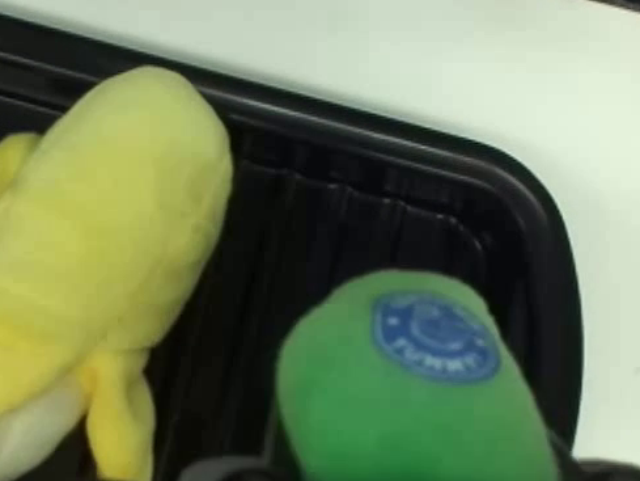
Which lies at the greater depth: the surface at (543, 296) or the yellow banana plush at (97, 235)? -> surface at (543, 296)
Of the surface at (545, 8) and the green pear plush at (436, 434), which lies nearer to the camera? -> green pear plush at (436, 434)
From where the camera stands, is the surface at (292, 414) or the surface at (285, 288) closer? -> surface at (292, 414)
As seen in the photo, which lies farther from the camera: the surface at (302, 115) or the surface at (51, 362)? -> surface at (302, 115)
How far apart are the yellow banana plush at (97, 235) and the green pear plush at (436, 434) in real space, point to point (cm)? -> 12.4
